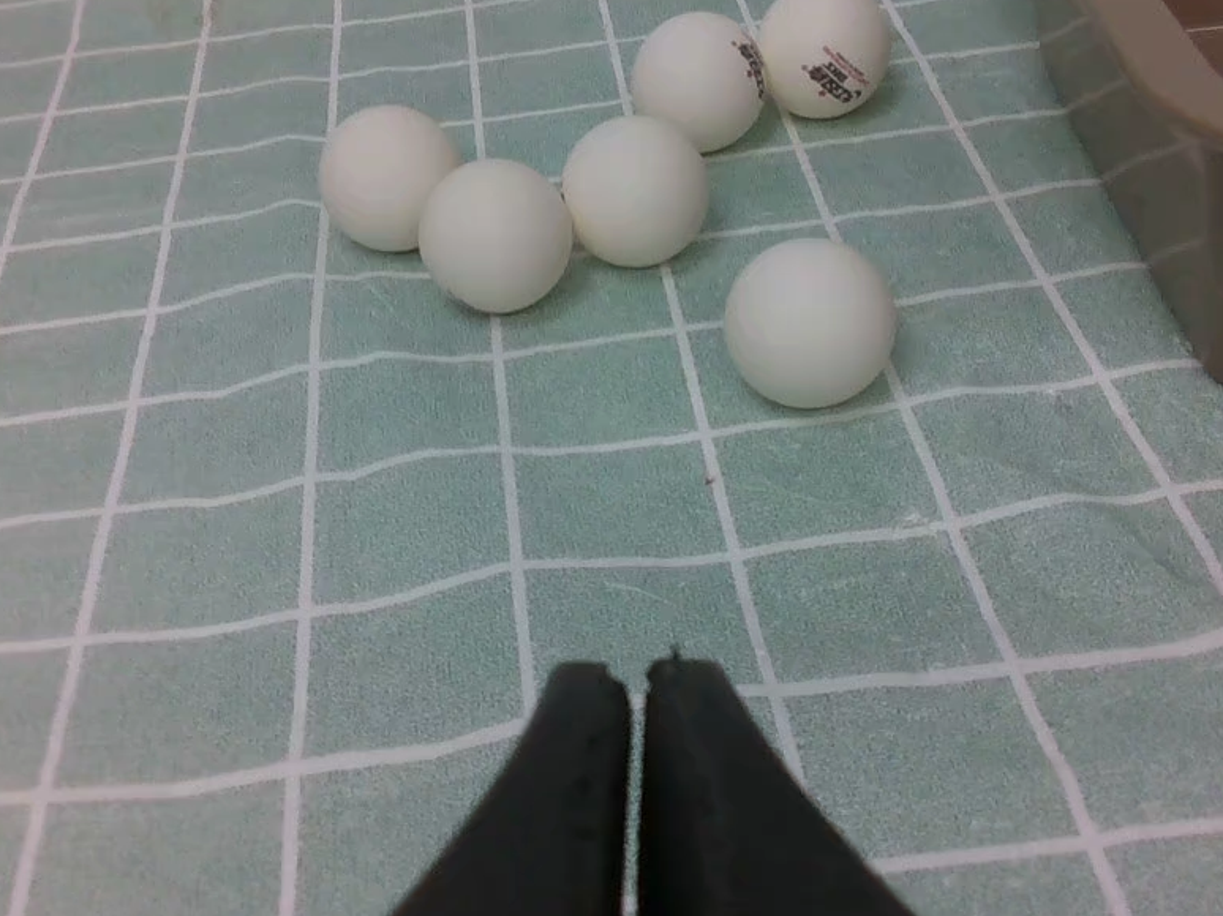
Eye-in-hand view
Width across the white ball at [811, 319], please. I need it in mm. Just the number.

39

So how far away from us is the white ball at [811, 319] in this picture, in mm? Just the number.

320

